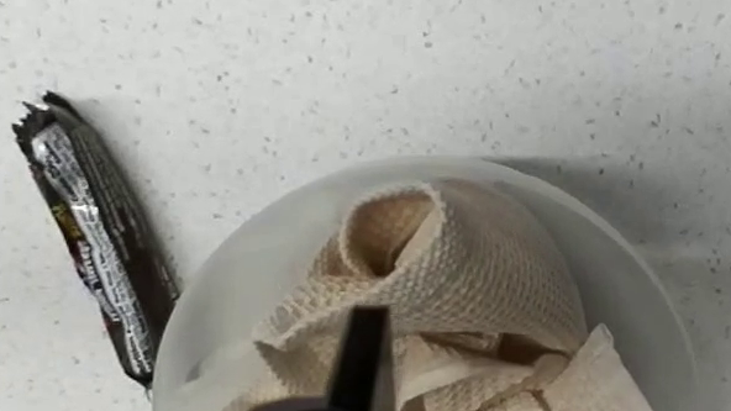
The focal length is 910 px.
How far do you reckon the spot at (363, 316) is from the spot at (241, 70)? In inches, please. 9.7 inches
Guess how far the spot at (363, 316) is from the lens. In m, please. 0.151 metres
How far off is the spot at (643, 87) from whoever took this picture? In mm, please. 362 millimetres
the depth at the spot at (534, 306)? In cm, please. 31.9 centimetres
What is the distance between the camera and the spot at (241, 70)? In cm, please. 38.1 centimetres
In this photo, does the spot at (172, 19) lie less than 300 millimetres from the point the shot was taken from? no
